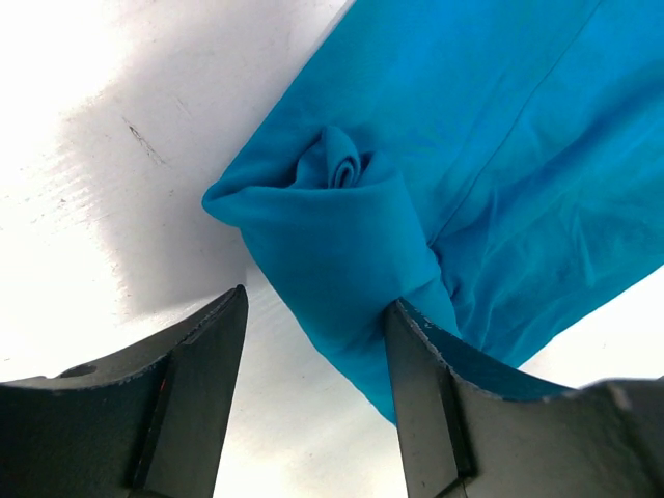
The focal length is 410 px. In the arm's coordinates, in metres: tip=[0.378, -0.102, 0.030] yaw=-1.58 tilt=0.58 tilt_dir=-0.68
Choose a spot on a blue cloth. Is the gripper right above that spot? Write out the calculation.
Blue cloth: pixel (460, 160)
Going straight down, the gripper lands at: (314, 299)
Error right in the image ≈ 0.069 m
Error up in the image ≈ 0.043 m
Image right, in the arm's axes = (cos(yaw), sin(yaw)) = (cos(-1.58), sin(-1.58)) = (-0.009, -1.000)
Image up, in the arm's axes = (-sin(yaw), cos(yaw)) = (1.000, -0.009)
Move = error right × image right + error up × image up = 0.069 × (-0.009, -1.000) + 0.043 × (1.000, -0.009) = (0.042, -0.069) m
New position = tip + move = (0.378, -0.102) + (0.042, -0.069) = (0.420, -0.171) m
Distance to move = √(0.042² + (-0.069)²) = 0.081 m
Lined up (within 0.02 m)? 0.081 ≥ 0.02, so no
